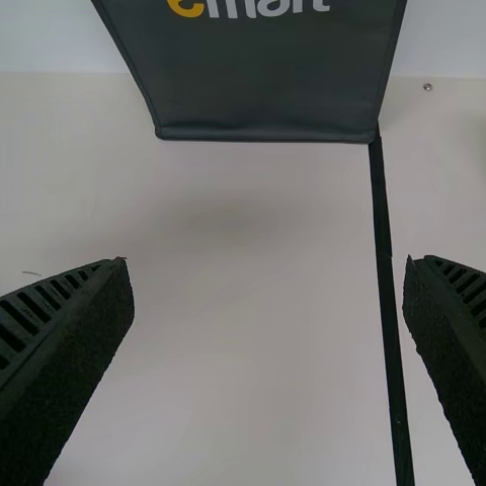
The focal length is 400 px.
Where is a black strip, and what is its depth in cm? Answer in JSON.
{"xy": [378, 174], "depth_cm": 51.8}
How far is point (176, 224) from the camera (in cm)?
48.3
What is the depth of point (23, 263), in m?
0.459
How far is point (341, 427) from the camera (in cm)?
39.1
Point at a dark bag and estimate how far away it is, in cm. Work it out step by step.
Pixel: (225, 70)
Edge pixels: (131, 71), (389, 71)
Apparent size = 389 - 131 = 258 px
Physical size ≈ 28.8 cm
Depth = focal length × physical size / apparent size = 400 × 28.8 / 258 = 44.7 cm
